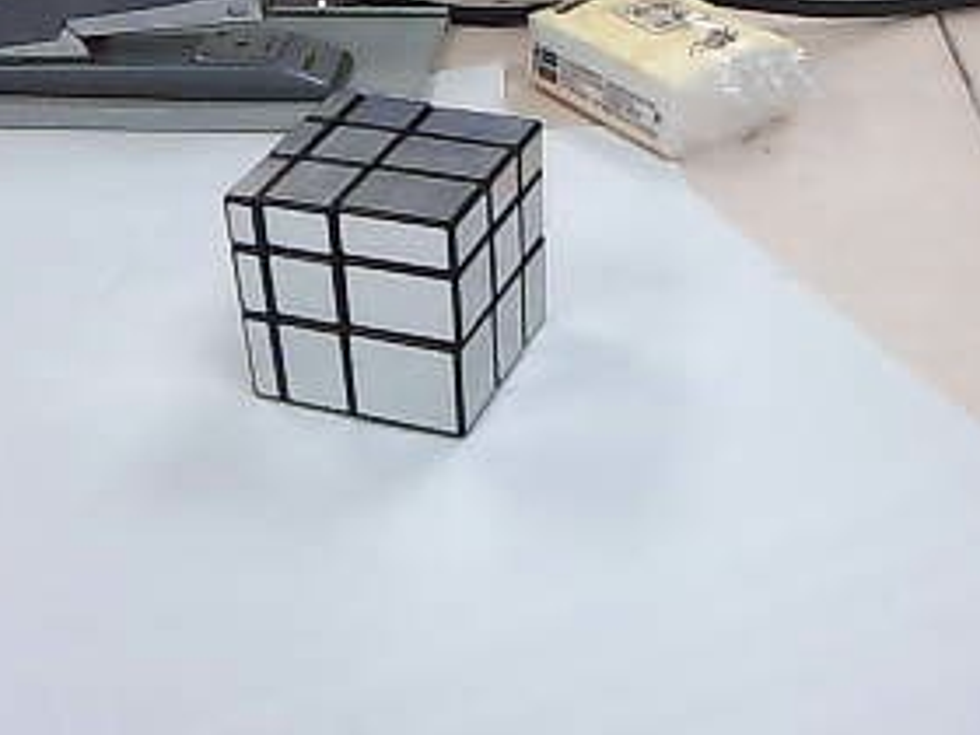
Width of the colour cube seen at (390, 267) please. 7.7 cm
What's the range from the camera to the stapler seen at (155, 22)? 52.8 cm
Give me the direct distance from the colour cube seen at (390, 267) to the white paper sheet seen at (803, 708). 12.8 cm
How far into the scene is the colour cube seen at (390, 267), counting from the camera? 35.7 cm
